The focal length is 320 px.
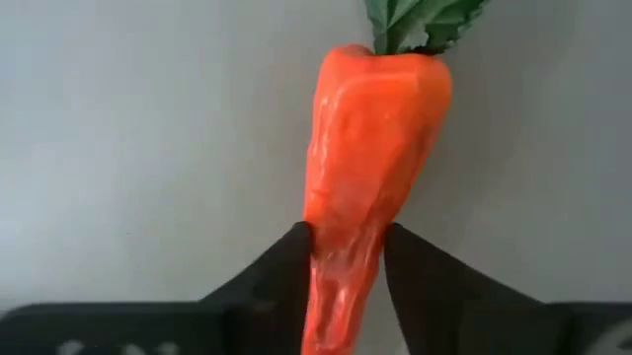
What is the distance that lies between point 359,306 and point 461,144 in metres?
0.069

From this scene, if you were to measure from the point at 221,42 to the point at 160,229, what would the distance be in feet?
0.287

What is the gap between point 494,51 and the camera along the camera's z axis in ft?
0.353

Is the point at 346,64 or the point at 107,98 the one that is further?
the point at 107,98

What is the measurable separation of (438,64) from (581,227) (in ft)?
0.310

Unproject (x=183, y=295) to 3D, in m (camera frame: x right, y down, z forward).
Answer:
(-0.067, 0.057, 0.157)

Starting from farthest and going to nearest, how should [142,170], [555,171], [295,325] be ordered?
[142,170], [555,171], [295,325]

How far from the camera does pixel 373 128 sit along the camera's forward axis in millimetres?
83

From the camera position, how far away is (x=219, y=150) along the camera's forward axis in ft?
0.432

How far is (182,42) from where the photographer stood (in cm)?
12.0

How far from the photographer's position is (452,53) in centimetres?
11.0

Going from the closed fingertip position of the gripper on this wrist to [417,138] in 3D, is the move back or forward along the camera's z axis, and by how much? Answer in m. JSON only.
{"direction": "back", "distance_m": 0.026}

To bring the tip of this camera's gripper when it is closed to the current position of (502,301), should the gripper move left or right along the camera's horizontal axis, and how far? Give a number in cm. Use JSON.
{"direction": "right", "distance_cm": 2.3}

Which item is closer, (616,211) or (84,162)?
(616,211)

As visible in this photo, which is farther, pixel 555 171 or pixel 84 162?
pixel 84 162

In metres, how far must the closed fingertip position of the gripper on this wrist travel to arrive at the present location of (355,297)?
0.020

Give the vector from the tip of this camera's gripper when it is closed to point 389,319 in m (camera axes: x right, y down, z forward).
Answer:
(0.022, 0.045, 0.037)

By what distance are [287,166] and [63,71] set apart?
0.100m

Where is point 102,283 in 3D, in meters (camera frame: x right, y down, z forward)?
(-0.111, 0.053, 0.162)

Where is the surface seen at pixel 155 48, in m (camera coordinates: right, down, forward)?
(-0.063, -0.051, 0.122)

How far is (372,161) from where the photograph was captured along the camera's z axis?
0.086 meters

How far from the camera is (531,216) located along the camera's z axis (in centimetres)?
12.3

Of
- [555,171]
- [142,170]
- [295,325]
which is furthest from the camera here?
[142,170]

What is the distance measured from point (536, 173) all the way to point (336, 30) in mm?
90

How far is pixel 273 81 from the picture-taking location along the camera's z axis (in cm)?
12.0

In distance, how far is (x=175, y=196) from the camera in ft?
0.463

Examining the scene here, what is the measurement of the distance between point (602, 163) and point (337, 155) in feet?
0.331
